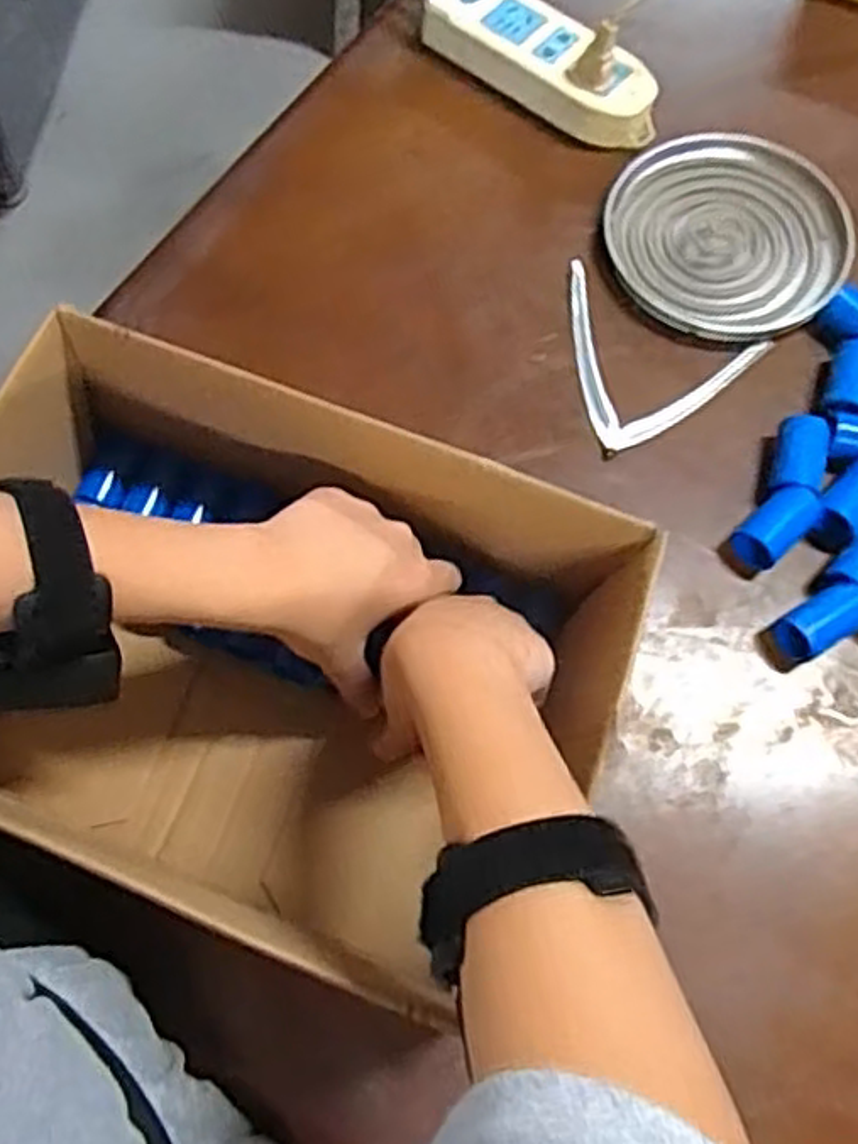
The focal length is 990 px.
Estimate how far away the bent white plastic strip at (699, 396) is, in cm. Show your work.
Endpoints: (572, 343), (774, 343)
True size: about 12.0 cm
Size in the image = 774 - 572 = 202 px
Depth = focal length * true size / size in the image = 990 * 12.0 / 202 = 58.8 cm
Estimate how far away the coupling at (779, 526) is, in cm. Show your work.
Endpoints: (732, 568), (814, 491)
True size: about 6.2 cm
Size in the image = sqrt((814 - 732)^2 + (568 - 491)^2) = 112 px
Depth = focal length * true size / size in the image = 990 * 6.2 / 112 = 54.8 cm
